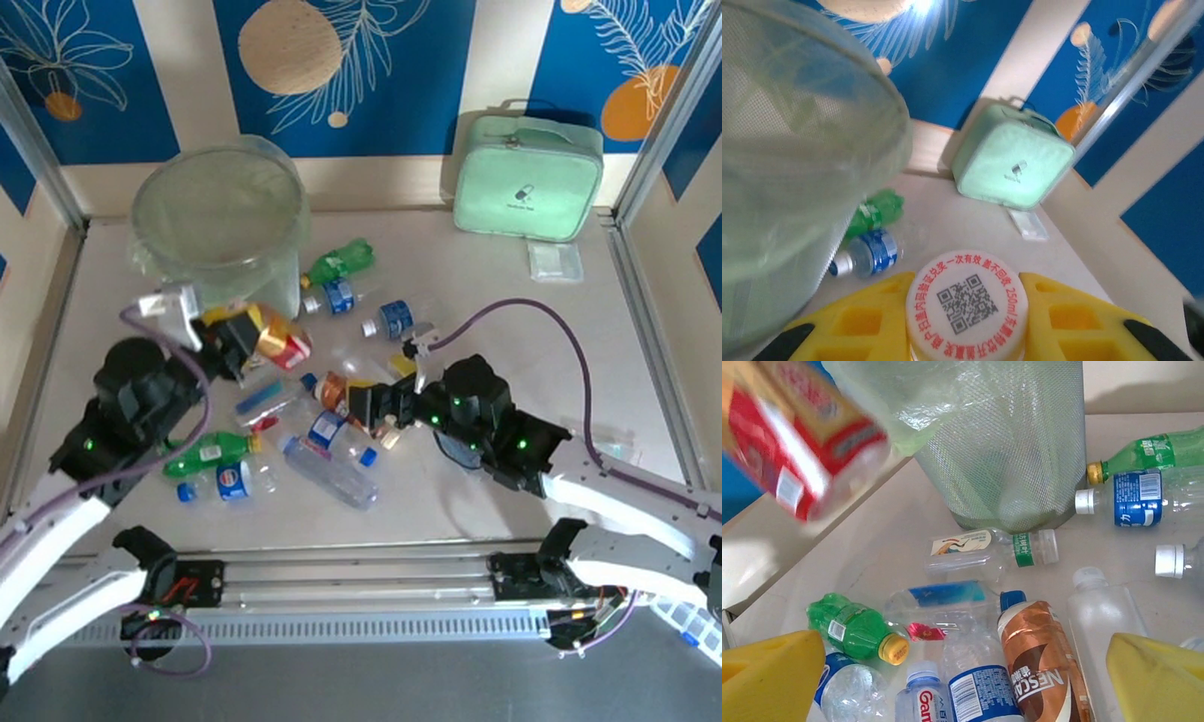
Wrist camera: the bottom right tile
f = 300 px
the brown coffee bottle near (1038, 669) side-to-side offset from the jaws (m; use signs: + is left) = -0.058
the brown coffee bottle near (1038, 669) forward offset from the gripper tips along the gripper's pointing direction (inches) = 3.6
